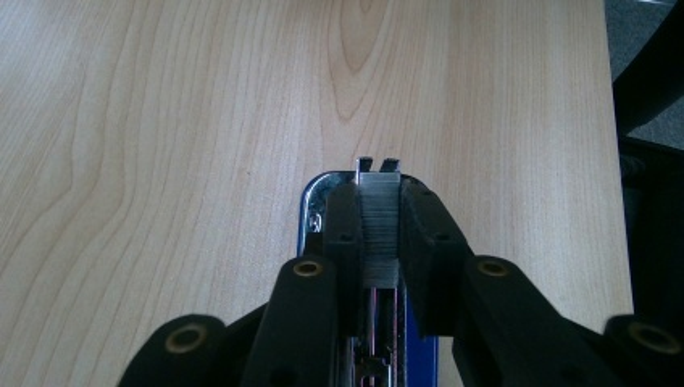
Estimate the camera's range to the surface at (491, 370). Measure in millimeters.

~62 millimeters.

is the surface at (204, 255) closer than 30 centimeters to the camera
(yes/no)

Yes.

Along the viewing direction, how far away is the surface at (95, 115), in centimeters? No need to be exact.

~17 centimeters.

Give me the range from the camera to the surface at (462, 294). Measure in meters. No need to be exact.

~0.07 meters.

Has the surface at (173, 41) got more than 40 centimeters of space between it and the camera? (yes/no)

No.

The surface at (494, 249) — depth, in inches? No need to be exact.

~6 inches.

